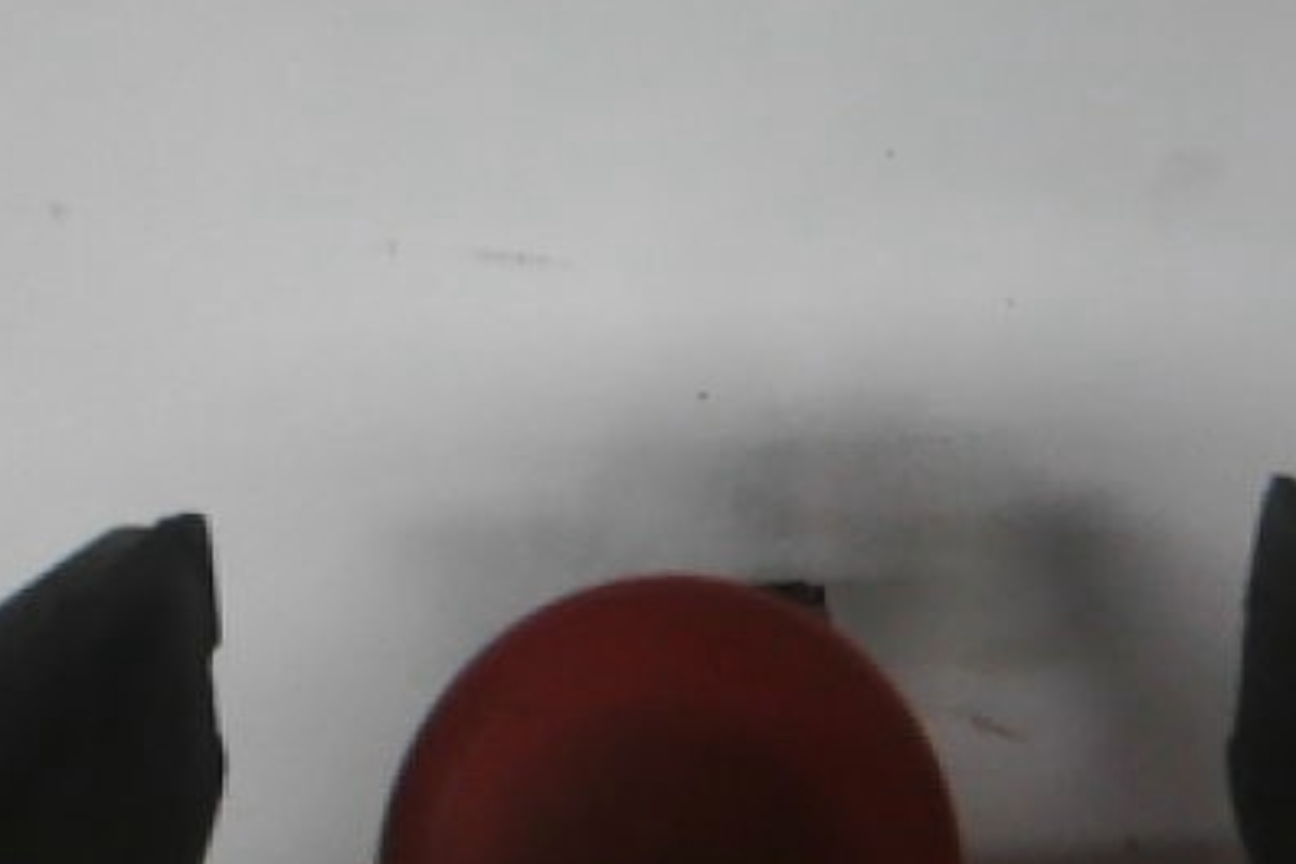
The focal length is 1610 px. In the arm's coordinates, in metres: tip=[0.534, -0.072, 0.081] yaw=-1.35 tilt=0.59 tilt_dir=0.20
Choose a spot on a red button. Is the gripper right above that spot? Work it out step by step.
Red button: at (672, 855)
Going straight down, the gripper lands at: (716, 717)
Error right in the image: about -0.003 m
Error up in the image: about -0.006 m
Image right, in the arm's axes = (cos(yaw), sin(yaw)) = (cos(-1.35), sin(-1.35)) = (0.219, -0.976)
Image up, in the arm's axes = (-sin(yaw), cos(yaw)) = (0.976, 0.219)
Move = error right * image right + error up * image up = -0.003 * (0.219, -0.976) + (-0.006) * (0.976, 0.219) = (-0.007, 0.002) m
New position = tip + move = (0.534, -0.072) + (-0.007, 0.002) = (0.527, -0.070) m
Length of the move = sqrt((-0.007)^2 + 0.002^2) = 0.007 m
Lined up (within 0.02 m)? 0.007 < 0.02, so yes
